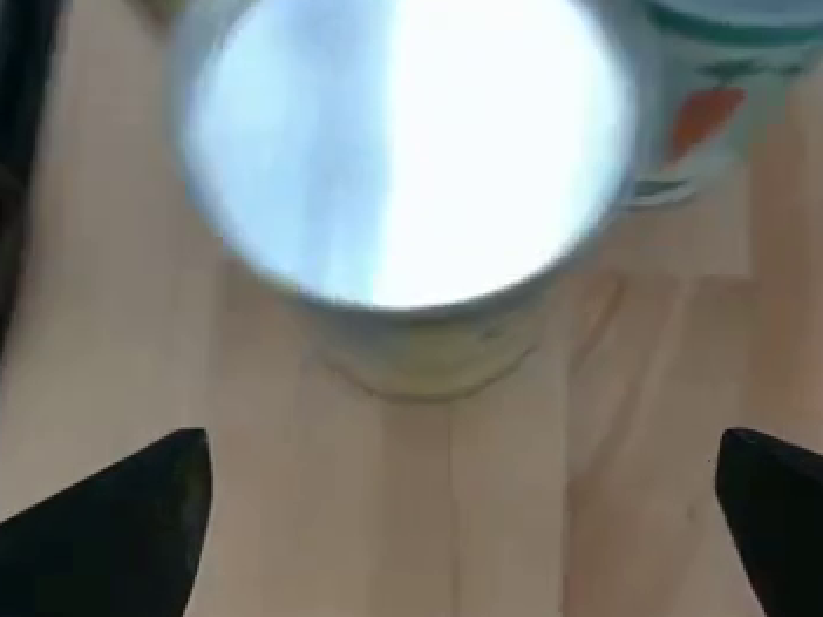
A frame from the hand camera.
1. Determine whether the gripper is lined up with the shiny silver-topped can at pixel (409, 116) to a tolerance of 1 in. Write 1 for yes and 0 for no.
0
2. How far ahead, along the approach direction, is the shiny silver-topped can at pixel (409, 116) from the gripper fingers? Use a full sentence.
Only counting the approach direction, the shiny silver-topped can at pixel (409, 116) is forward of the fingertip plane by 1.7 cm.
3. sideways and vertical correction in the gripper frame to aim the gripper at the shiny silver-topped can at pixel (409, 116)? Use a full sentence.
The in-plane displacement from the gripper axis to the shiny silver-topped can at pixel (409, 116) amounts to 1.0 cm left and 4.5 cm up.
